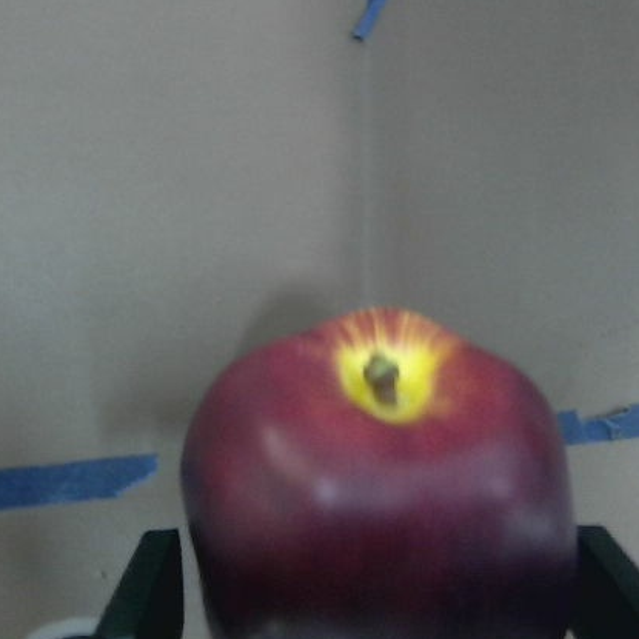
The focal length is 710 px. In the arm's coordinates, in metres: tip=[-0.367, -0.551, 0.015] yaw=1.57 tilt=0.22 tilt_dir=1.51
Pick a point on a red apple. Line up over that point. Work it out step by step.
Red apple: at (378, 498)
Going straight down, the gripper lands at: (370, 549)
Gap right in the image ≈ -0.008 m
Gap up in the image ≈ 0.026 m
Image right, in the arm's axes = (cos(yaw), sin(yaw)) = (cos(1.57), sin(1.57)) = (0.001, 1.000)
Image up, in the arm's axes = (-sin(yaw), cos(yaw)) = (-1.000, 0.001)
Move = gap right · image right + gap up · image up = -0.008 · (0.001, 1.000) + 0.026 · (-1.000, 0.001) = (-0.026, -0.008) m
Target = tip + move = (-0.367, -0.551) + (-0.026, -0.008) = (-0.393, -0.559) m
Length of the move = √((-0.026)² + (-0.008)²) = 0.027 m
Lined up to begin with (within 0.02 m)? 0.027 ≥ 0.02, so no
